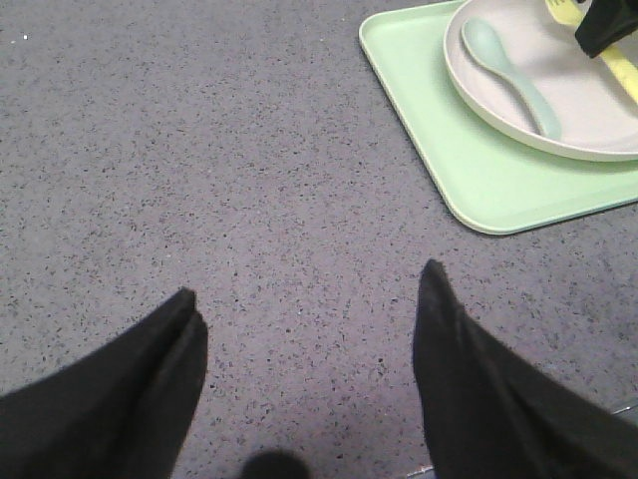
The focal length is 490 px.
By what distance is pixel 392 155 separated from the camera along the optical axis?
39.5 cm

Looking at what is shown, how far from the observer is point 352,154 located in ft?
1.296

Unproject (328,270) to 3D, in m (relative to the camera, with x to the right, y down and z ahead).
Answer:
(0.006, 0.037, 0.335)

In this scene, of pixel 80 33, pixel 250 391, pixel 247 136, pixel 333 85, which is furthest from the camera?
pixel 80 33

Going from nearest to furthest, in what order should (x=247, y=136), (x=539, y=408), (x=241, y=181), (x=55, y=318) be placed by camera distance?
(x=539, y=408) < (x=55, y=318) < (x=241, y=181) < (x=247, y=136)

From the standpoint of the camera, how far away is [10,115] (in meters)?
0.418

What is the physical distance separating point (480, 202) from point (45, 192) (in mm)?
328

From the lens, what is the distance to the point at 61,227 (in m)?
0.354

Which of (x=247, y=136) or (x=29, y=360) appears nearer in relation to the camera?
(x=29, y=360)

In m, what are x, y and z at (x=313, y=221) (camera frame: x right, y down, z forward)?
(-0.005, 0.003, 0.358)

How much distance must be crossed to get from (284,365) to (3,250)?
0.214 metres

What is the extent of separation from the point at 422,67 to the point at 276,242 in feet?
0.740

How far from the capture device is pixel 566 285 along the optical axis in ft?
1.078

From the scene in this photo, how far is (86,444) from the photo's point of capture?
67 millimetres

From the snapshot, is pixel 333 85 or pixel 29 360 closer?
pixel 29 360

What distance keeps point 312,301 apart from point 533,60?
31.5 cm

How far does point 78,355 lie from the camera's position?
0.301m

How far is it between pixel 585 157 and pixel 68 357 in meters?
0.378

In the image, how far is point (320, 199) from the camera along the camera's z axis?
0.370 metres

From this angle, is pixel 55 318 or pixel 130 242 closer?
pixel 55 318

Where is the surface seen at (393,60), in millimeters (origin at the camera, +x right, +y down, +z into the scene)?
(69, -147, 459)

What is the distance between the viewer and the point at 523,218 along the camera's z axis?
35.8 cm

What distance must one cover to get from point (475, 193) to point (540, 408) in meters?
0.315
